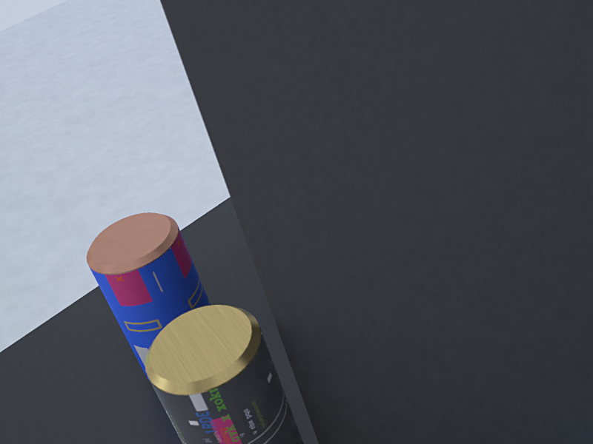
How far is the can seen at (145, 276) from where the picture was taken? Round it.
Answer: 49 centimetres.
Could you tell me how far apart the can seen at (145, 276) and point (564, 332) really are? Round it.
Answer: 27 centimetres.
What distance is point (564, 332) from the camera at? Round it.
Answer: 35 centimetres.
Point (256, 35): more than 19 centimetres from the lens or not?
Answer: Yep.
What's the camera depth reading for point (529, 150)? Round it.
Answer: 30 centimetres.
